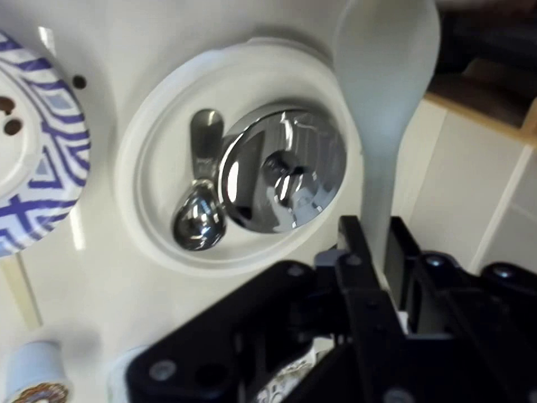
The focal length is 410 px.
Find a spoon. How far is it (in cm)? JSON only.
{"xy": [198, 224], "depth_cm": 34.3}
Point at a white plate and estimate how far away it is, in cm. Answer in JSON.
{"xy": [250, 74], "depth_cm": 31.4}
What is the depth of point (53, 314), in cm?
33.6
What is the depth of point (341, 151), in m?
0.390
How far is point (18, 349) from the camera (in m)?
0.334
